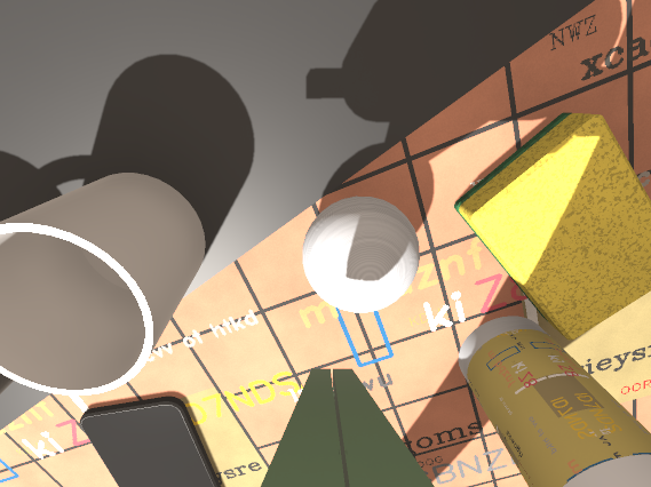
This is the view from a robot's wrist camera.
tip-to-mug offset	left 127 mm, up 1 mm, forward 61 mm
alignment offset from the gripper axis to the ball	right 14 mm, up 30 mm
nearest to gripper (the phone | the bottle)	the bottle
